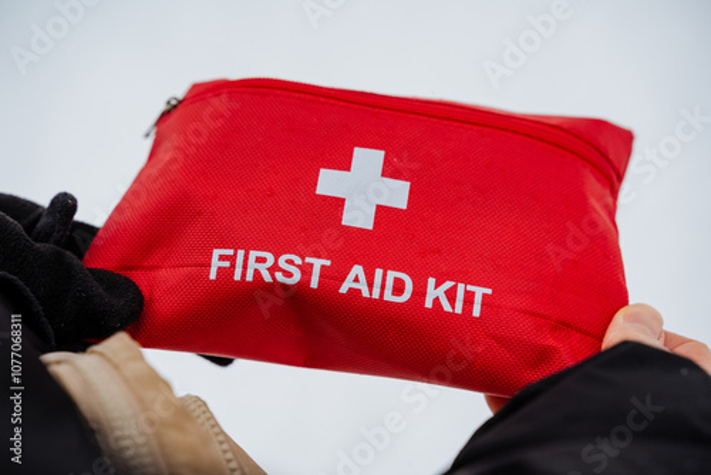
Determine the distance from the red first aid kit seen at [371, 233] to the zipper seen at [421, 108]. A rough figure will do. Roughly 5 cm
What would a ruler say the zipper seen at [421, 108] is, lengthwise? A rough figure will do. Roughly 17 cm
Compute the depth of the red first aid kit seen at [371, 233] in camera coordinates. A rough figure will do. Roughly 36 cm
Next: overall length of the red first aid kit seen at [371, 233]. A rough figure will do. Roughly 18 cm
